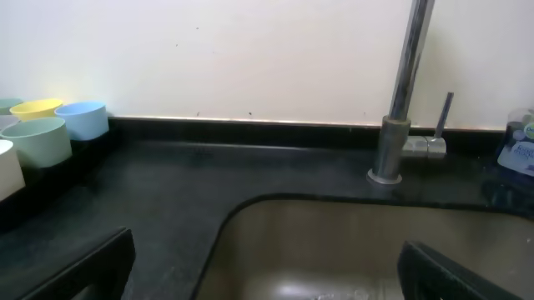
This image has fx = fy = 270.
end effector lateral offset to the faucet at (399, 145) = right: 17.6 centimeters
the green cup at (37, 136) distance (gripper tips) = 42.2 centimeters
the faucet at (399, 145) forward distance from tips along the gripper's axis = 26.5 centimeters
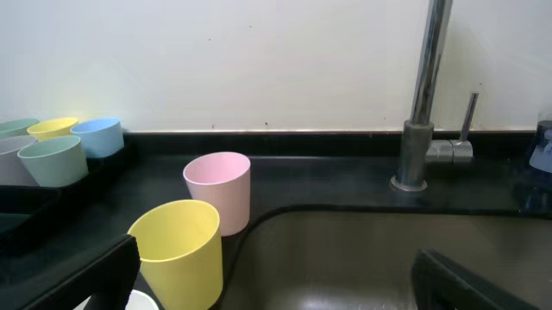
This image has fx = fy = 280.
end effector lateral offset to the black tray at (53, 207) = left: 28.8 centimeters
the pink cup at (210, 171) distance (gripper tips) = 27.3 centimeters
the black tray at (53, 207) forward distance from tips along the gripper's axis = 21.1 centimeters
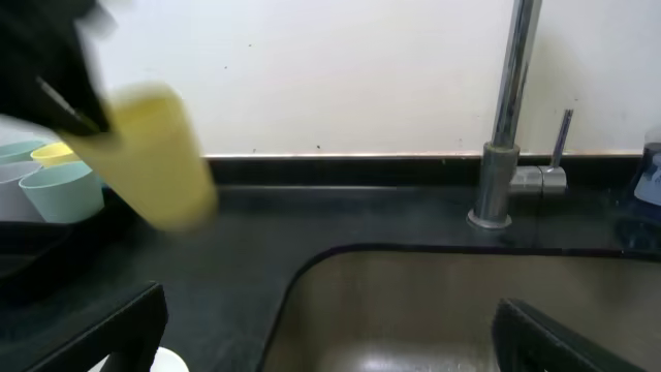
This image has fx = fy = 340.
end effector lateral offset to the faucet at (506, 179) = right: 18.8 centimeters
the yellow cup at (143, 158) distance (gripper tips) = 18.5 centimeters
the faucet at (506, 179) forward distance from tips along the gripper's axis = 26.1 centimeters
